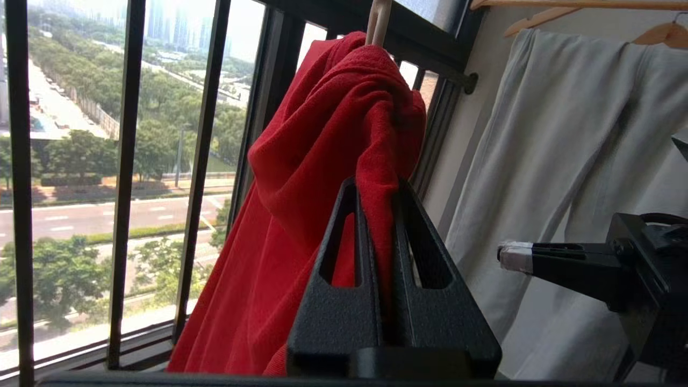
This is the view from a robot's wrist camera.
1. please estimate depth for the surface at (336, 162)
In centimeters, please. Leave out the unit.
14.7
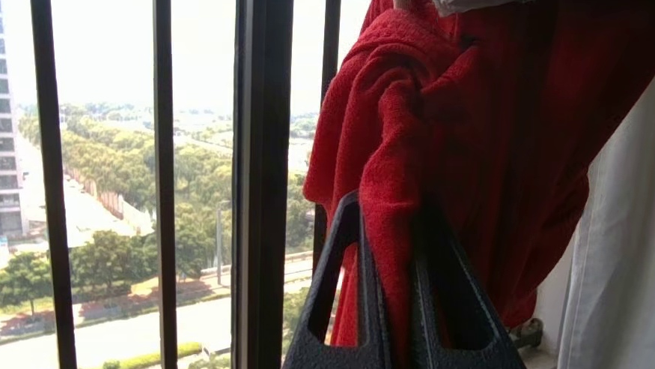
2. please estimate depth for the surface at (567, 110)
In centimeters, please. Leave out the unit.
12.8
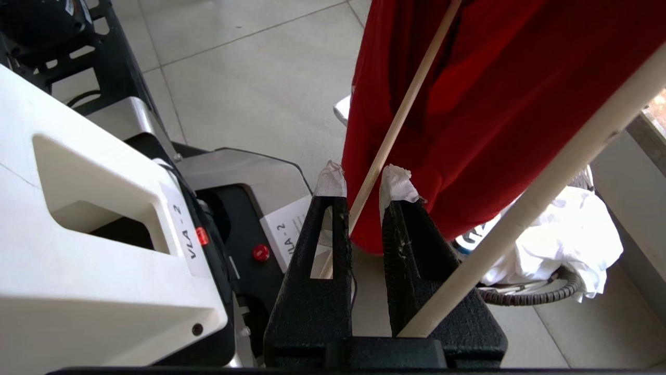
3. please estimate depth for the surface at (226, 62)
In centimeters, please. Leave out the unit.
102.1
